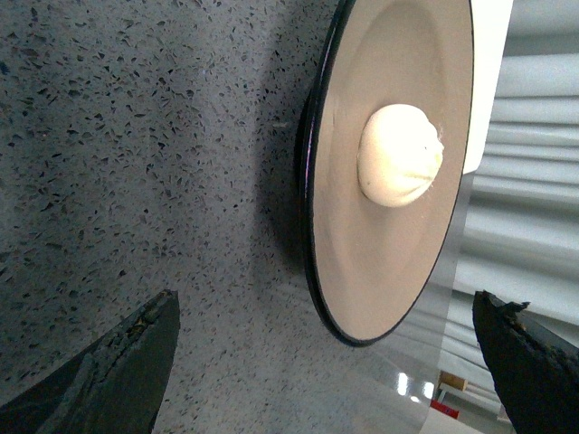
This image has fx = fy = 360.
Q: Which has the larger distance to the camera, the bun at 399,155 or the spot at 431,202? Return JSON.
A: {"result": "spot at 431,202"}
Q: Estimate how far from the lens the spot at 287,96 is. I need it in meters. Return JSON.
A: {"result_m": 0.179}
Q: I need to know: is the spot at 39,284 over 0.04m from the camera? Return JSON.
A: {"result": true}
